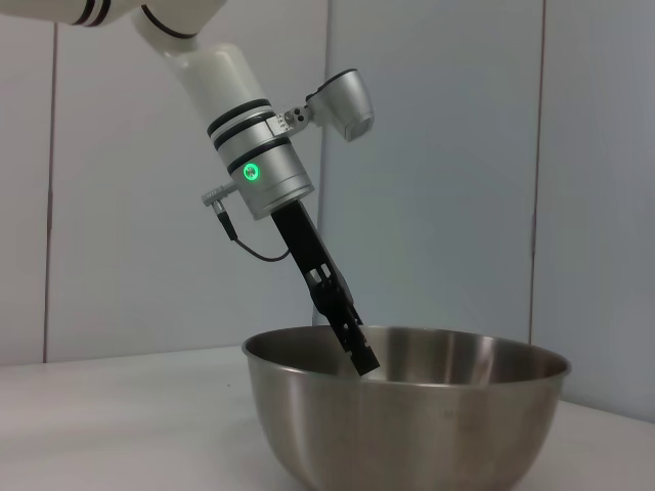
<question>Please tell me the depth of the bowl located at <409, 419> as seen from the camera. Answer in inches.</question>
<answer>12.9 in.</answer>
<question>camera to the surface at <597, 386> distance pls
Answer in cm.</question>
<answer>It's 66.1 cm away.</answer>
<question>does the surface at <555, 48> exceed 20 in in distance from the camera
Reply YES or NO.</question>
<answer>YES.</answer>
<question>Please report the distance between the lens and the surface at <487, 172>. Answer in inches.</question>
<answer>Somewhere near 30.0 in.</answer>
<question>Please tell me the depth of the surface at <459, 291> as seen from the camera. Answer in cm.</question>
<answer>The surface at <459, 291> sits about 79.9 cm away.</answer>
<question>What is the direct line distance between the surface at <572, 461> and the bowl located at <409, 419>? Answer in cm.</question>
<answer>About 23.3 cm, straight-line.</answer>
